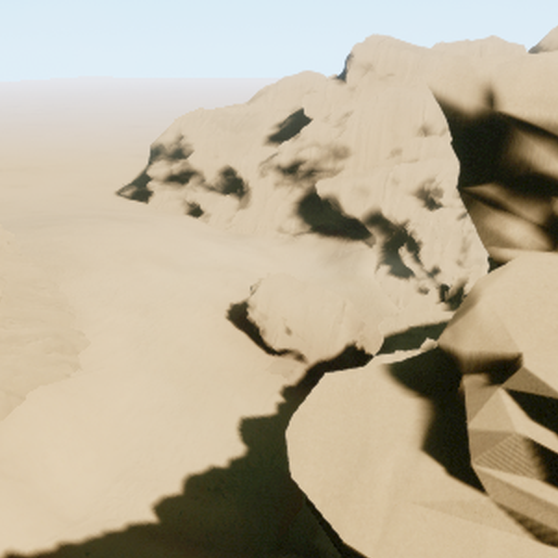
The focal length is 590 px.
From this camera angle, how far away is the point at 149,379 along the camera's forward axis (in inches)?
1555

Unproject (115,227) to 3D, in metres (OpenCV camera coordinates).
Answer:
(-19.92, -6.21, 69.24)

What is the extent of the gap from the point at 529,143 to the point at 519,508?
3821mm

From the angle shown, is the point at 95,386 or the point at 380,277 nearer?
the point at 95,386

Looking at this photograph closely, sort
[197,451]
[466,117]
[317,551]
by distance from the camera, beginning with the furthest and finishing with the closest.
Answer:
[197,451] → [317,551] → [466,117]

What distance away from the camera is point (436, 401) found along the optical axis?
612cm

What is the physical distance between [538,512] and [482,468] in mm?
474

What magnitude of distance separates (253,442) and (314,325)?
12417mm

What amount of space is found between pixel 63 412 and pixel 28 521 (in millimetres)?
7623

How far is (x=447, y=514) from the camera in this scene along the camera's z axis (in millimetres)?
5228

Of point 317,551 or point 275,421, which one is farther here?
point 275,421

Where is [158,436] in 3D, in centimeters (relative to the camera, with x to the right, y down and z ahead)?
(-744, 955, 3527)

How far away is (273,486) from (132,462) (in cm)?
801

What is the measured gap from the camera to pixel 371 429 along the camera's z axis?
232 inches

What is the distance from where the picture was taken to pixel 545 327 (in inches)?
225

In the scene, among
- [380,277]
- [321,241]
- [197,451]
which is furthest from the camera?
[321,241]

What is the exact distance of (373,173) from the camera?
78815 millimetres

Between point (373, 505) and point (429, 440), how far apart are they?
799 millimetres

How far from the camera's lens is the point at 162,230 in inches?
2843

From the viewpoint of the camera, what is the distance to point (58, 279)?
49.0 meters

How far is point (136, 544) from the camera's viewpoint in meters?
27.0

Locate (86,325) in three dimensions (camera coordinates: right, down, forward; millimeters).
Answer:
(-14380, 3466, 42185)
